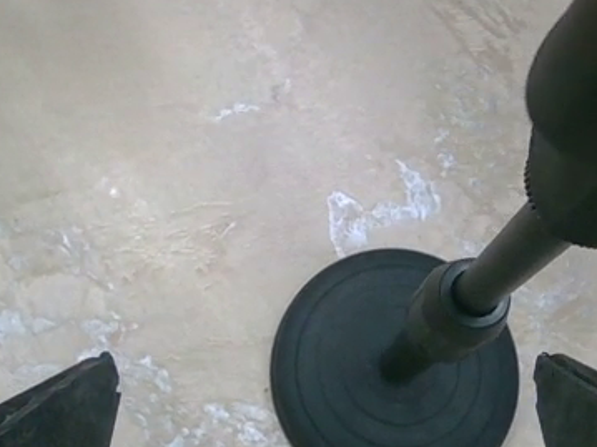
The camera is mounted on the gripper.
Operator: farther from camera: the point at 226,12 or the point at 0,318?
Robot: The more distant is the point at 226,12.
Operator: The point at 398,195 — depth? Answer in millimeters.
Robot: The point at 398,195 sits about 355 millimetres away.
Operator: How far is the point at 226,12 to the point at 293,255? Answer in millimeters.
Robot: About 141 millimetres.
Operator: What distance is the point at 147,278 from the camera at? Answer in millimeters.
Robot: About 340 millimetres.
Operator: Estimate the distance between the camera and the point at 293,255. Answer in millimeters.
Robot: Close to 345 millimetres.
